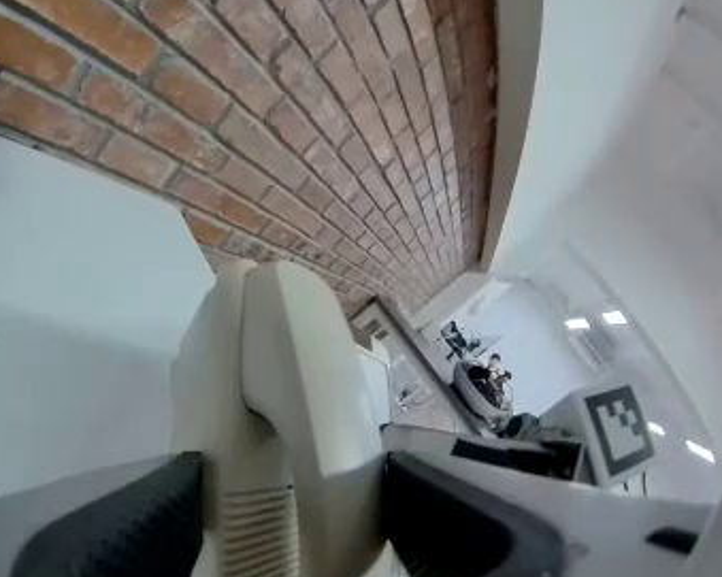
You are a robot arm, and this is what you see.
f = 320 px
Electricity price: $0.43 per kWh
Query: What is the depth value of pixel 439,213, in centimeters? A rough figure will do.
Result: 128
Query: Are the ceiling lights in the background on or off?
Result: The lights are on and glowing bright white.
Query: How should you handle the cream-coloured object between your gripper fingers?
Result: Grip its smooth, curved plastic body firmly but gently so it doesn't slip or crack.
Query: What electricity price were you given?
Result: $0.43 per kWh
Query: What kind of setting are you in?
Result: An indoor room with a brick wall
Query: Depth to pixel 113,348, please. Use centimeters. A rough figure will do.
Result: 20
